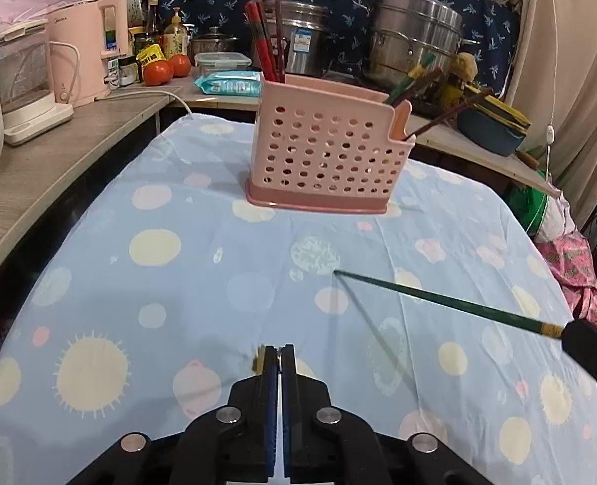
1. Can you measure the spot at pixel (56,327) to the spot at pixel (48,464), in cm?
~11.6 cm
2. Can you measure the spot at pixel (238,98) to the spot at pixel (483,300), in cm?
~61.9 cm
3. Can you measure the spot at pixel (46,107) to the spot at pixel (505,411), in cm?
~79.2 cm
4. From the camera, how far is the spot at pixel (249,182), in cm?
It's 36.5 cm away.
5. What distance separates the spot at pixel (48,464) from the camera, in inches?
Estimated at 4.5 in.
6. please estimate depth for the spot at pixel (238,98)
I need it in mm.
Estimated at 638 mm.
